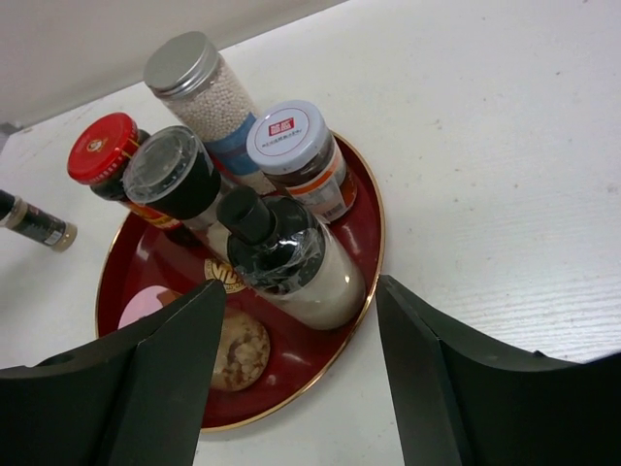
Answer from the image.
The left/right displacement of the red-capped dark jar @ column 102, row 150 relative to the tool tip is 6in to the left.
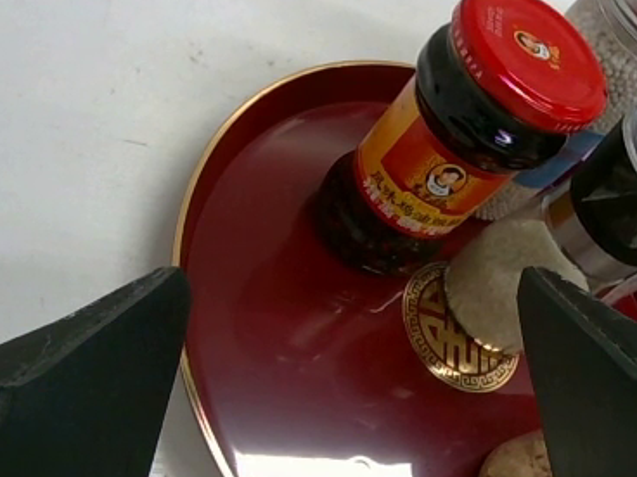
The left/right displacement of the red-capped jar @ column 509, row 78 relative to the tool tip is 2in to the right.
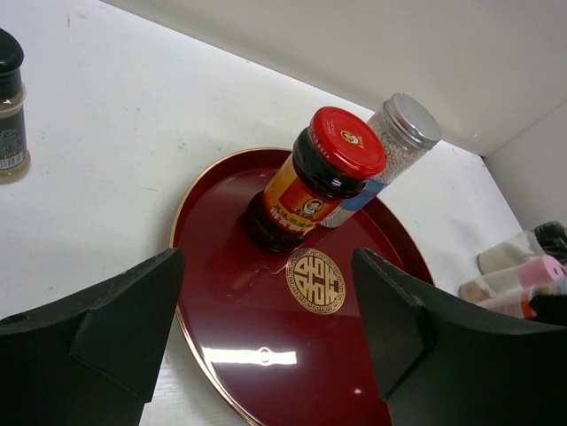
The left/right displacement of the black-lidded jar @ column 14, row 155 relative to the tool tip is 7in to the left.
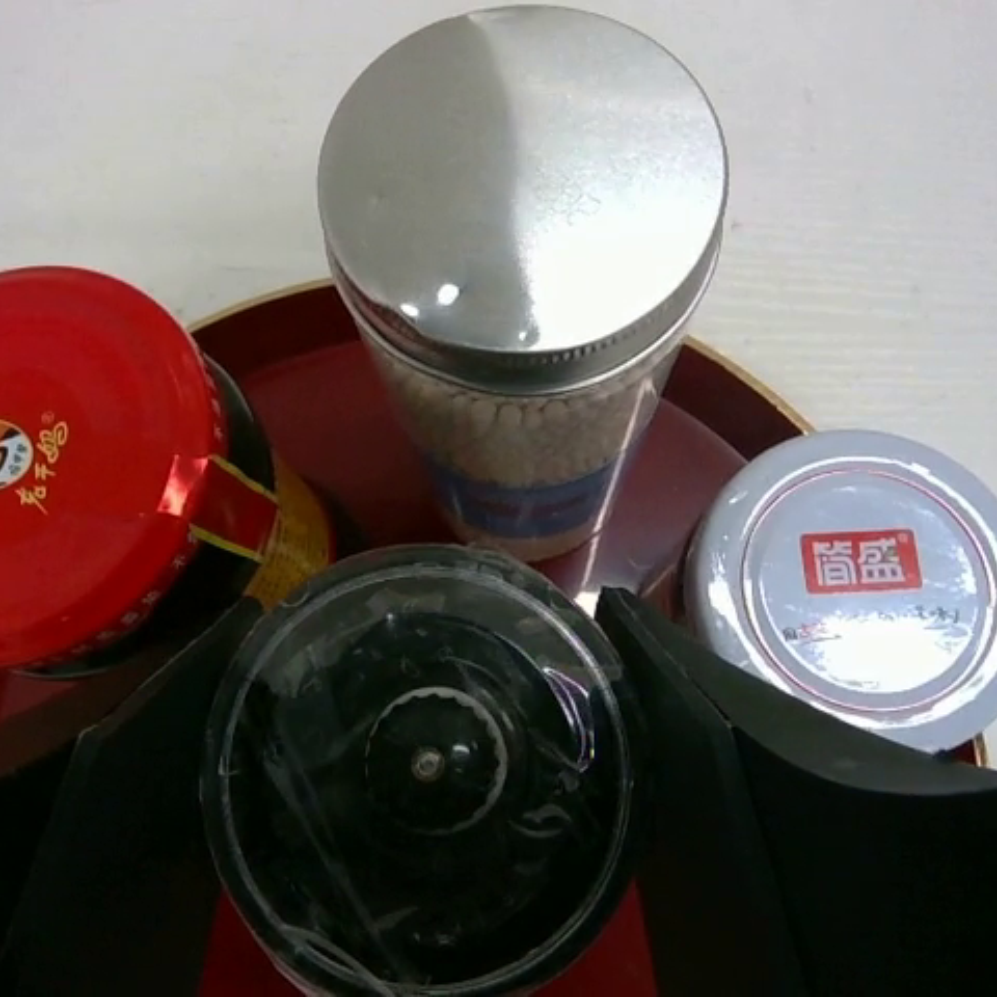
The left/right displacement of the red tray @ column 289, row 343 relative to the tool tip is 2in to the left.
